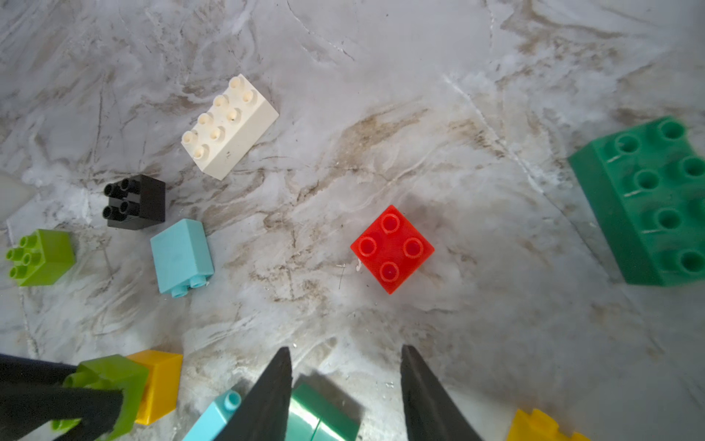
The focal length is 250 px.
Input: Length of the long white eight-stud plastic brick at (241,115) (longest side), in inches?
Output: Around 2.4 inches, longest side.
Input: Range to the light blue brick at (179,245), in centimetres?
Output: Estimated at 16.7 centimetres.
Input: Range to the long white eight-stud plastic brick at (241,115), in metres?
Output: Approximately 0.168 metres.
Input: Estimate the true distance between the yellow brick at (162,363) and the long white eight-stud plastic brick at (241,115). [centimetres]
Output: roughly 15.8 centimetres
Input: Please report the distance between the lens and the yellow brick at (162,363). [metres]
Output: I'd say 0.157 metres.
